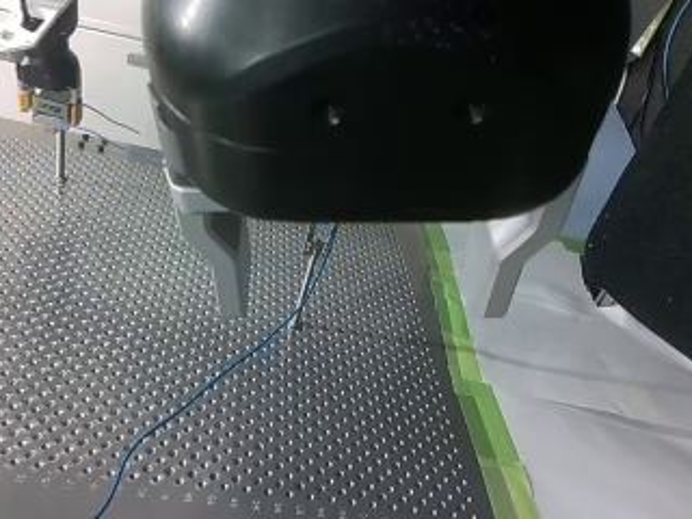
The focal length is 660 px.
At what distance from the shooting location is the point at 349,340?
802 mm

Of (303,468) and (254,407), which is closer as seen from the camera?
(303,468)

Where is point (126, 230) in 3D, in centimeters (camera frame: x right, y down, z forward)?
(-29.4, -3.9, 86.9)

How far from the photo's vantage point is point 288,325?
0.794 meters

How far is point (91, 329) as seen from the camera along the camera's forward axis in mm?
697

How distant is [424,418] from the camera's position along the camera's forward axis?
28.57 inches

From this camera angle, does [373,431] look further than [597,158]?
No

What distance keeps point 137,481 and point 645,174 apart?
88.1 cm

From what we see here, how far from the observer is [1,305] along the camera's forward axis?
0.689 metres

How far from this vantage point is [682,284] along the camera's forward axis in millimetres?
1016

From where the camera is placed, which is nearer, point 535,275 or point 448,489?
point 448,489

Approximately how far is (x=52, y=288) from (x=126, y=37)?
862mm

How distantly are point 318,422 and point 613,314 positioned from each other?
601 mm

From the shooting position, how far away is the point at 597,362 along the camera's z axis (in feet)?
3.054

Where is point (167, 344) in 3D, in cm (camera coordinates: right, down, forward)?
(-19.5, 9.4, 70.8)

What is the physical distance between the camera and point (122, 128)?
1.519 m

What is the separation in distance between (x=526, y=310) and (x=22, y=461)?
0.711 metres
